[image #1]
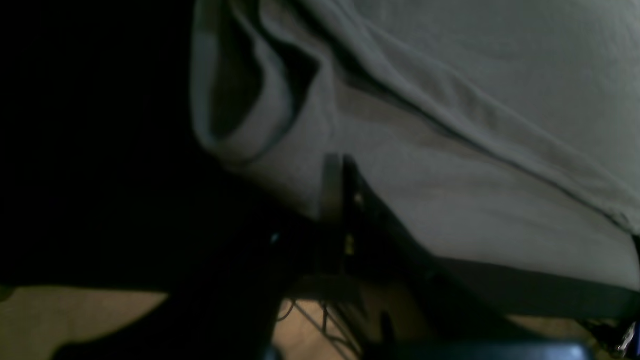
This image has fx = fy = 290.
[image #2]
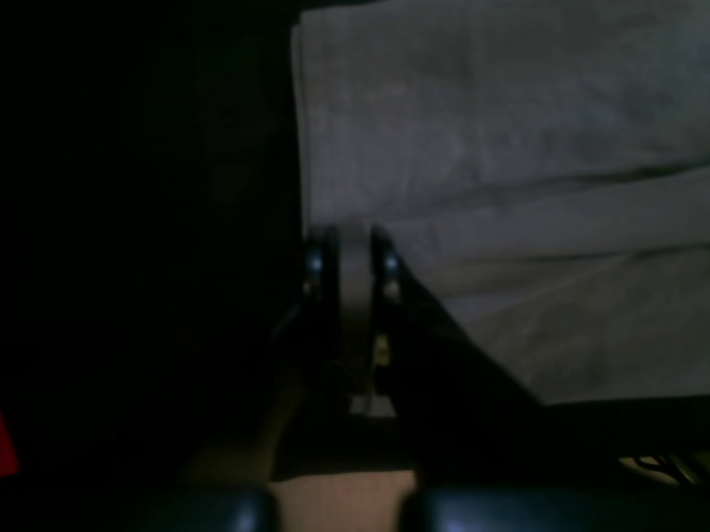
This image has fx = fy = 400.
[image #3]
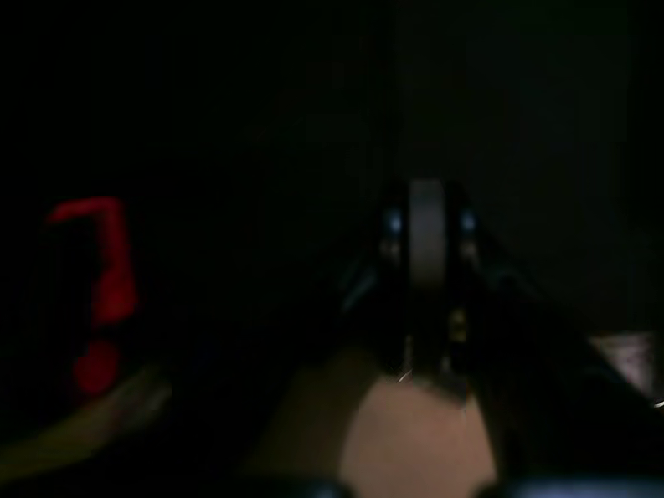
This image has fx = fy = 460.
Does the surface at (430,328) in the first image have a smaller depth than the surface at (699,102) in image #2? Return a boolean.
true
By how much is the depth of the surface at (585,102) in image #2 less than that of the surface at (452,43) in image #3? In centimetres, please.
2.8 cm
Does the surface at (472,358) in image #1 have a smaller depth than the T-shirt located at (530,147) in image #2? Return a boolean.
true
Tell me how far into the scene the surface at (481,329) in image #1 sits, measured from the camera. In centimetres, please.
~5.1 cm
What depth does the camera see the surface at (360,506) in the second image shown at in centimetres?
~17.4 cm
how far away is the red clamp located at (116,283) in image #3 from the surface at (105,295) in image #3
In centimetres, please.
~0.7 cm
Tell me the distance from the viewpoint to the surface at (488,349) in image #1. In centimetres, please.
~4.3 cm
